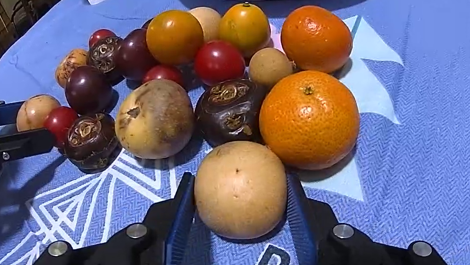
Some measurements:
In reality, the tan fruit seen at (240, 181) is 1.5 in wide.
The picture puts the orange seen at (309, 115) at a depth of 4.3 in.
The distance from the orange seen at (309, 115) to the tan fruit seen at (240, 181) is 1.5 in.
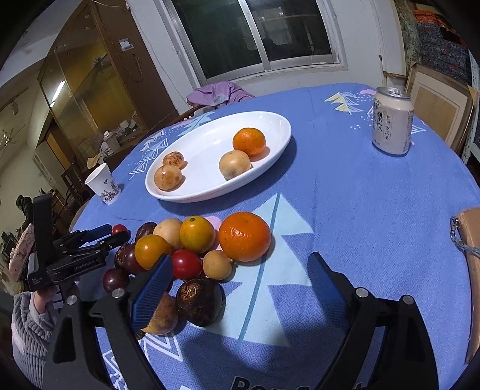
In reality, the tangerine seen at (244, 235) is 1.7 in wide.
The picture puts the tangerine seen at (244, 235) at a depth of 5.8 in.
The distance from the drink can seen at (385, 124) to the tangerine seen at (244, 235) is 9.1 in.
